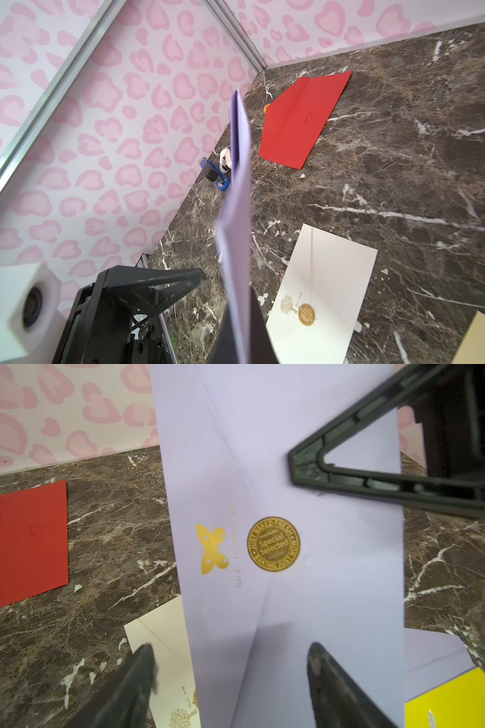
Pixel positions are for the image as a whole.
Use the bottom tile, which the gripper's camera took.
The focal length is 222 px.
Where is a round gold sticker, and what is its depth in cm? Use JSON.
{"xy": [273, 545], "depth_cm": 10.2}
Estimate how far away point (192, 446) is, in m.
0.105
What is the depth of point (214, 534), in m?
0.106
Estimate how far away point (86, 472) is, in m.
0.439
